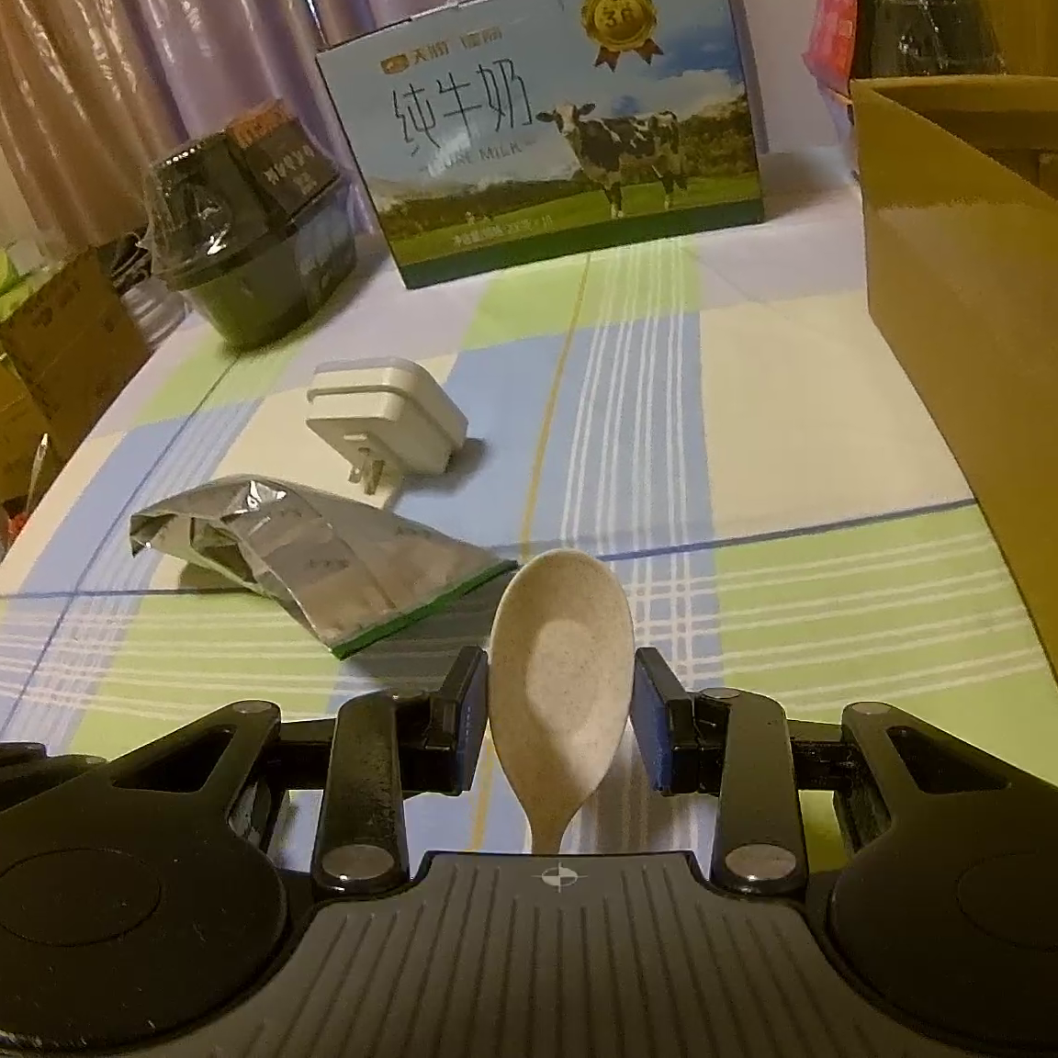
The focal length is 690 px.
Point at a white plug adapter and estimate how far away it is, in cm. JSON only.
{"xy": [386, 414], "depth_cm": 28.1}
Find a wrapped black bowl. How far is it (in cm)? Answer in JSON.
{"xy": [249, 251], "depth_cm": 43.5}
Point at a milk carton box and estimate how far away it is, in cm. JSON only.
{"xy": [550, 121], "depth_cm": 40.1}
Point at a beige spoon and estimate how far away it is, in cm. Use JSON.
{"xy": [560, 673], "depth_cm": 13.9}
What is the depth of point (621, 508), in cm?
27.8
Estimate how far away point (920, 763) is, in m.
0.08
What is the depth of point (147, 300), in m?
1.24
